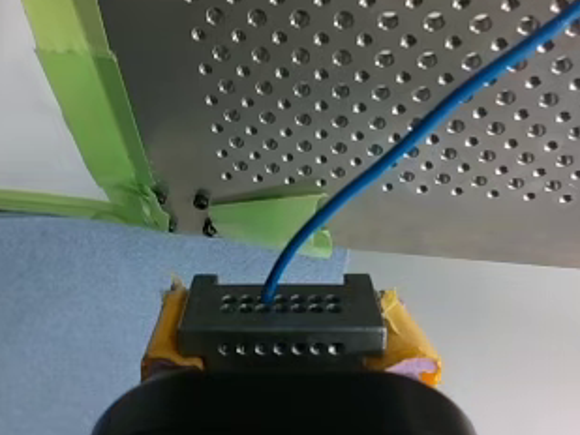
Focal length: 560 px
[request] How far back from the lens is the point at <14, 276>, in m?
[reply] 0.487 m
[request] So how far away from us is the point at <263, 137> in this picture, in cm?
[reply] 33.7 cm
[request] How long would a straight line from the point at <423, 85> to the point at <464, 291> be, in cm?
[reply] 20.9 cm
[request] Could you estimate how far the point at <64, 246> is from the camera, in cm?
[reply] 46.8 cm
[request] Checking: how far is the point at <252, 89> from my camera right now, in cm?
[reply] 31.0 cm
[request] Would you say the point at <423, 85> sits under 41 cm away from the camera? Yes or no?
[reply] yes
